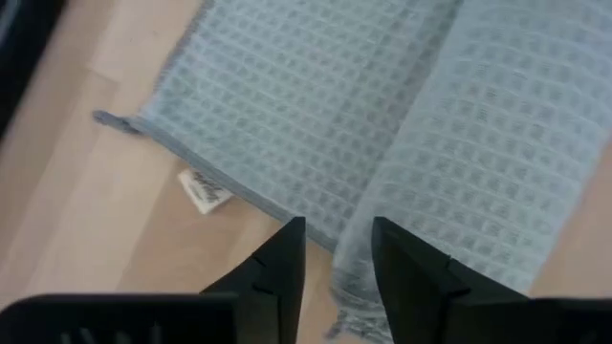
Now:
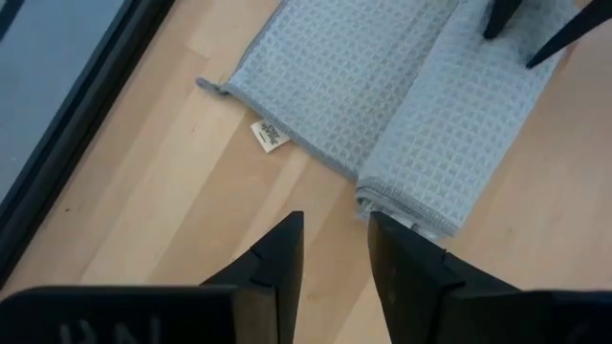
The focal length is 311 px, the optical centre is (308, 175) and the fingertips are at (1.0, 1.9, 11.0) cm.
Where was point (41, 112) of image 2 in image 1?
out of view
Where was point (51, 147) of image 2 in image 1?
out of view
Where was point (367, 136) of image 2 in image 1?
[350, 183]
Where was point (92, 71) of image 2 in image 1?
out of view
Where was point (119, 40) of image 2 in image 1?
out of view
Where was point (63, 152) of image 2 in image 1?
out of view
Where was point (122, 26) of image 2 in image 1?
out of view
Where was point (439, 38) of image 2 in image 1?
[453, 21]
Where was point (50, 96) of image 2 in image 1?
out of view
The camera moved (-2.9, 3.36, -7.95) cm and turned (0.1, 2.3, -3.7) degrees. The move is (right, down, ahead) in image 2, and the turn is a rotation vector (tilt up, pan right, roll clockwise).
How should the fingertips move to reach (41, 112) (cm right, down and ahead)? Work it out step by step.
Same point in image 1: out of view, so can't triangulate
Depth ≈ 23.9 cm
Right of the camera ≈ -20.9 cm
Down from the camera ≈ -4.9 cm
From the fingertips = (right, down, depth) - fingertips = (-20.9, -4.9, 23.9) - (1.0, 1.9, 11.0) = (-21.9, -6.8, 12.9) cm
Would the fingertips close on that exact spot? no
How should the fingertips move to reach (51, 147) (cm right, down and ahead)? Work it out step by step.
Same point in image 1: out of view, so can't triangulate
Depth ≈ 23.2 cm
Right of the camera ≈ -19.5 cm
Down from the camera ≈ -2.1 cm
From the fingertips = (right, down, depth) - fingertips = (-19.5, -2.1, 23.2) - (1.0, 1.9, 11.0) = (-20.5, -4.0, 12.2) cm
Would the fingertips close on that exact spot? no
